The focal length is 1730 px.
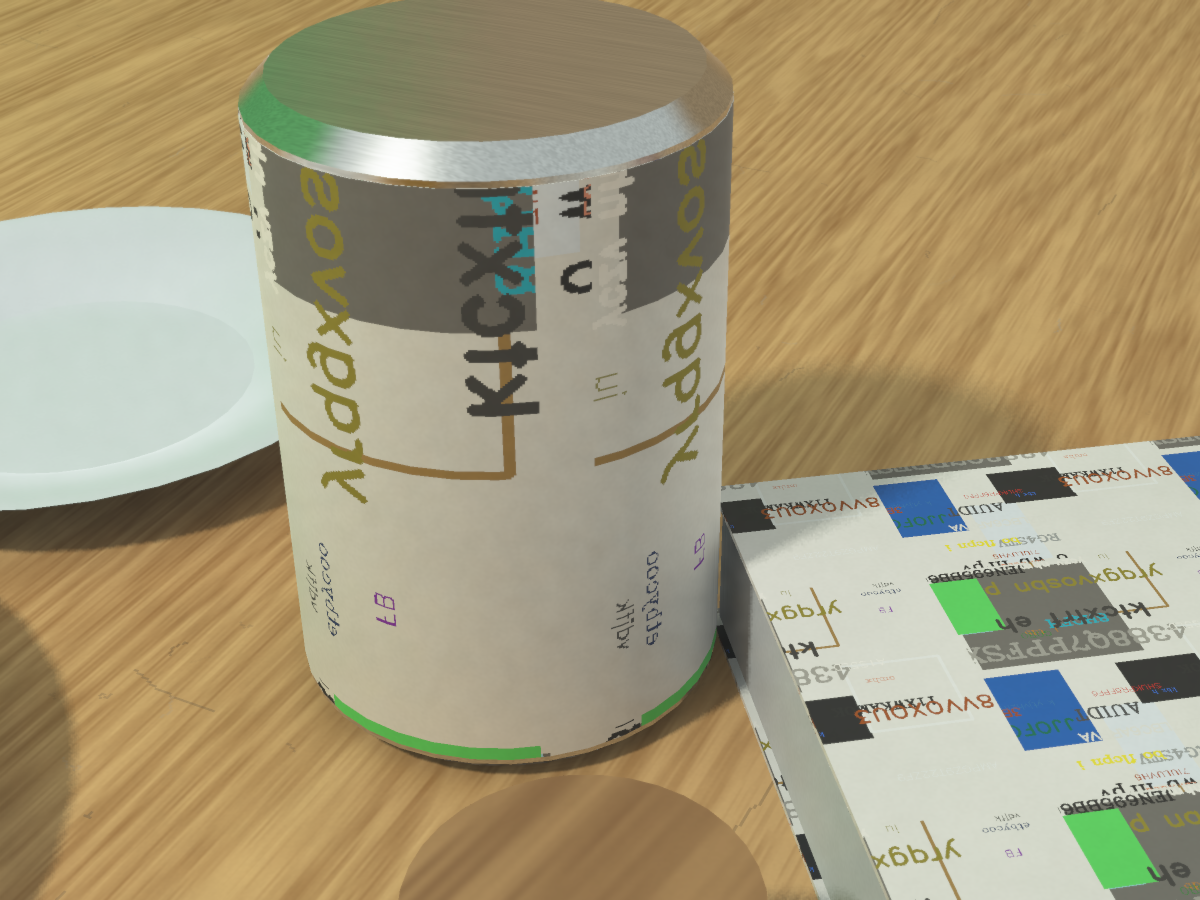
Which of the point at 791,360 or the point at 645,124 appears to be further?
the point at 791,360

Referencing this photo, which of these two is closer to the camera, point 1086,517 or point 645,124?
point 645,124

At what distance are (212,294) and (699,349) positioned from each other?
0.20 meters

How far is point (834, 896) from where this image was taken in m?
0.26

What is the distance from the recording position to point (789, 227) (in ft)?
1.54

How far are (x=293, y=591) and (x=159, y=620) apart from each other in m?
0.03

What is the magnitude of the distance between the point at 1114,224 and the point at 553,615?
264mm

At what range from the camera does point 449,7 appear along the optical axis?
0.28m

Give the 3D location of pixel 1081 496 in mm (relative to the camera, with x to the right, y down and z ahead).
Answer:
(85, 8, 305)

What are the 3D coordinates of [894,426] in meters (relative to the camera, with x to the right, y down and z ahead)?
(0.065, -0.005, 0.380)

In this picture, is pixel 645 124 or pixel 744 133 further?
pixel 744 133

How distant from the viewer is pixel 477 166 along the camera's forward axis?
230 millimetres

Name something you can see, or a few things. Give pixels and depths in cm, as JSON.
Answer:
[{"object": "can", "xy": [497, 363], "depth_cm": 24.4}]

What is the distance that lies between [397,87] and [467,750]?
106 millimetres

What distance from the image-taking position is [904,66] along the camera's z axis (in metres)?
0.58

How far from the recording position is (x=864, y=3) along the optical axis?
2.089 feet

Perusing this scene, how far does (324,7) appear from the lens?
639mm

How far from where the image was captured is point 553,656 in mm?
272
